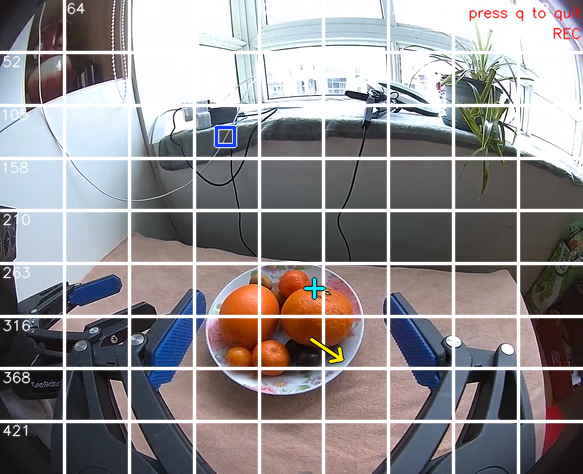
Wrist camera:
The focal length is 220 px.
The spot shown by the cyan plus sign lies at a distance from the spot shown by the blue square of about 33.8 cm.
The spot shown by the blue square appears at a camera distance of 40.0 cm.
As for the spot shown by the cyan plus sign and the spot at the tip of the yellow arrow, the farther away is the spot shown by the cyan plus sign.
